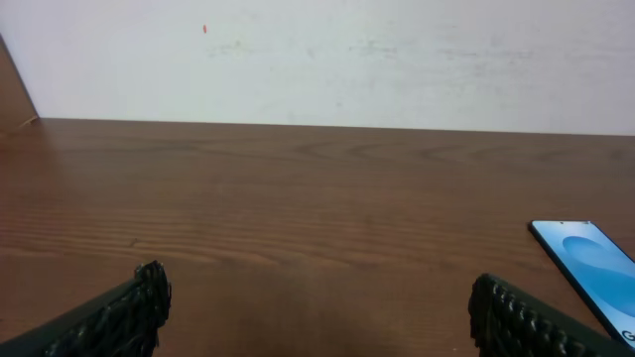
Operator: Estimate how far the phone at (596, 266) sits to the left or right of the gripper tips.
Robot: 274 mm to the right.
Operator: Quick check: fingertips to the phone at (596, 266), along the approach axis, how far?
Robot: 175 mm.
